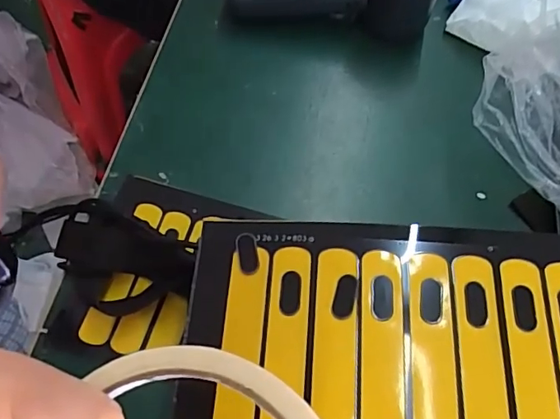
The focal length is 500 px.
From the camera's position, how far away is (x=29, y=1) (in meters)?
1.33

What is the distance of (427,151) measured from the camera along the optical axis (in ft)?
1.20

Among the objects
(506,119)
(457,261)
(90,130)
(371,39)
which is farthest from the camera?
(90,130)

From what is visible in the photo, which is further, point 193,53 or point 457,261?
point 193,53

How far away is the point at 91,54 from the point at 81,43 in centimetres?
2.2

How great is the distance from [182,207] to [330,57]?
16.3 cm

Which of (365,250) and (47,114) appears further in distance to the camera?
(47,114)

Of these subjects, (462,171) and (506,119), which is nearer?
(506,119)

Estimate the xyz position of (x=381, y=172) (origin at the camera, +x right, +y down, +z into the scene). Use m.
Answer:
(0.071, -0.026, 0.353)

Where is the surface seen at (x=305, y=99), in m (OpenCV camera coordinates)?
(0.019, -0.080, 0.364)

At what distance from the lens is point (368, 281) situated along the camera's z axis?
0.707 ft

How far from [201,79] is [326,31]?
0.333 feet

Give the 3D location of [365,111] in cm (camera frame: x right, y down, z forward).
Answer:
(6.2, -7.1, 36.5)

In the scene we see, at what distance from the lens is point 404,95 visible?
37.8cm

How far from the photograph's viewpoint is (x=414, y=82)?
1.264 feet

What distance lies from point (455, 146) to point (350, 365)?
224mm

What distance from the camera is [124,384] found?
0.12 metres

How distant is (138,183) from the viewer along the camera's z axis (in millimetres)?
326

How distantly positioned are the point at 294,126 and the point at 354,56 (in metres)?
0.08

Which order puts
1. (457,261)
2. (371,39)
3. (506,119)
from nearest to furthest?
(457,261) < (506,119) < (371,39)

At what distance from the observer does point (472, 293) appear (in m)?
0.21

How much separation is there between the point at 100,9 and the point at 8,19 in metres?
0.35

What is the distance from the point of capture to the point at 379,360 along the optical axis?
0.20 metres
